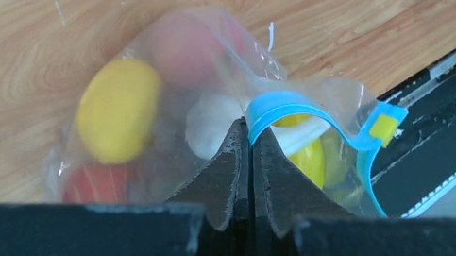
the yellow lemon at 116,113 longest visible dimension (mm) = 83
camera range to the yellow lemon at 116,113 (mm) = 304
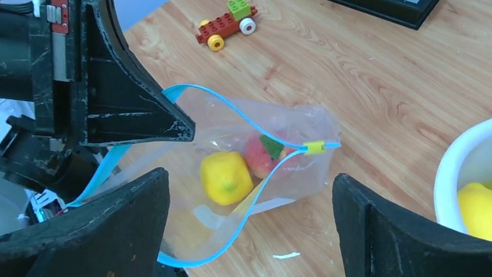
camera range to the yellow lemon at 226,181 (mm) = 395
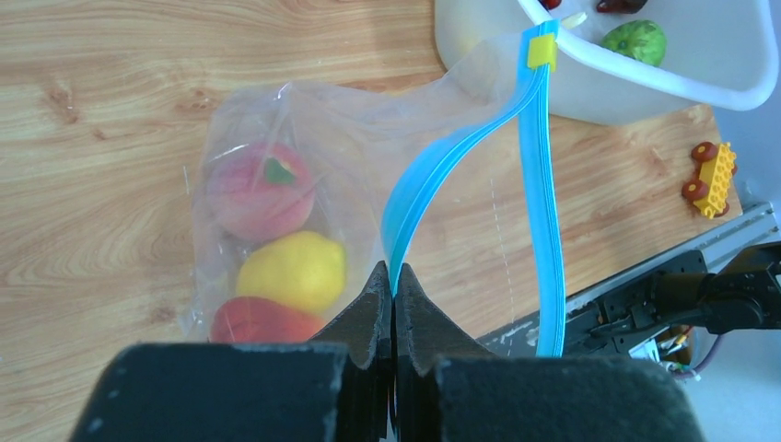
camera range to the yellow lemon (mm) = 269
